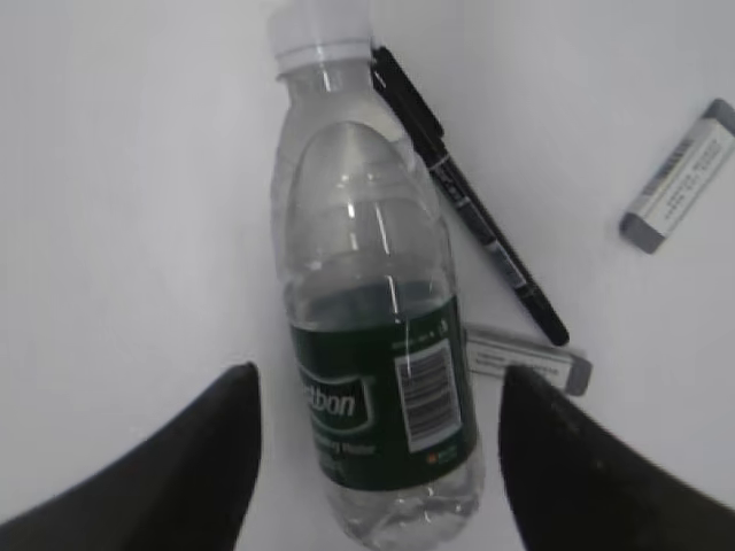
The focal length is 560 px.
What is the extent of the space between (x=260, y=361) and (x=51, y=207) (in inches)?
3.80

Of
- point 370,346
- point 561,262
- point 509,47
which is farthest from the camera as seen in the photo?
point 561,262

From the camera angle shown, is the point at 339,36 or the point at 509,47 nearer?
the point at 339,36

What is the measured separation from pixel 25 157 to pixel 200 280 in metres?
0.07

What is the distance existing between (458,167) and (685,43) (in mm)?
97

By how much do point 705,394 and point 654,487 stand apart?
0.21m

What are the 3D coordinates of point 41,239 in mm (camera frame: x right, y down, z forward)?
(-121, -6, 211)

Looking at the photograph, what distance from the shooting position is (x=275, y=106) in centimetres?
20.9

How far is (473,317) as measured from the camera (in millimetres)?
233

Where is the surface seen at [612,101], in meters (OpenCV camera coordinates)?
(0.094, -0.059, 0.219)

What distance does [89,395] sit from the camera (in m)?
0.23

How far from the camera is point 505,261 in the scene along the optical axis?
221 millimetres

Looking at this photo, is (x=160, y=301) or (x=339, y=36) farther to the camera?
(x=160, y=301)

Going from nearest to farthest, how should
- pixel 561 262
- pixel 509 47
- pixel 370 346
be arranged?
pixel 370 346 < pixel 509 47 < pixel 561 262

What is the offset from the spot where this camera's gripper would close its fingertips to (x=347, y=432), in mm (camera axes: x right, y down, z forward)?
(-9, 22, 62)

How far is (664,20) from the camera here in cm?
21.4

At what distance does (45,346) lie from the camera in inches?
8.66

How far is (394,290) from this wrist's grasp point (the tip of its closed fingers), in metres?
0.06

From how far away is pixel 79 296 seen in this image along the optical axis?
0.713 feet

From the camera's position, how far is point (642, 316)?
24.0cm

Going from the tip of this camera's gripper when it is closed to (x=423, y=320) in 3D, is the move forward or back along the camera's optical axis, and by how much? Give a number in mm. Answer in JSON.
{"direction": "forward", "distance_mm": 55}

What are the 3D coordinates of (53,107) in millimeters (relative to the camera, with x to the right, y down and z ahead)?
(-111, -52, 202)

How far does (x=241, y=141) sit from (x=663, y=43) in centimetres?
16.3

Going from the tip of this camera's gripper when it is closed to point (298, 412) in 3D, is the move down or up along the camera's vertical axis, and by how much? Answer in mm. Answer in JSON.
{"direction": "down", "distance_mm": 30}

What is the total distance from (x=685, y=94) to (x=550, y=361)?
0.382 ft

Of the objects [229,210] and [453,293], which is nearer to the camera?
[453,293]

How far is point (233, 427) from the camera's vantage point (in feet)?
0.33
